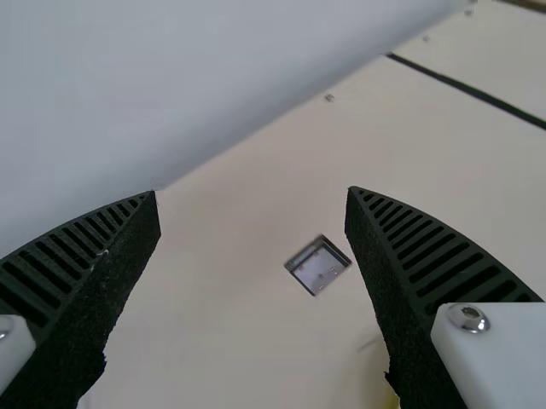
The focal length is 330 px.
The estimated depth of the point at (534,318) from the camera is seven centimetres.
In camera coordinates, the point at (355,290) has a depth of thirty-six centimetres.
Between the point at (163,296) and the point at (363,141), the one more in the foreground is the point at (163,296).
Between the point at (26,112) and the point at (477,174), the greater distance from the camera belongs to the point at (477,174).
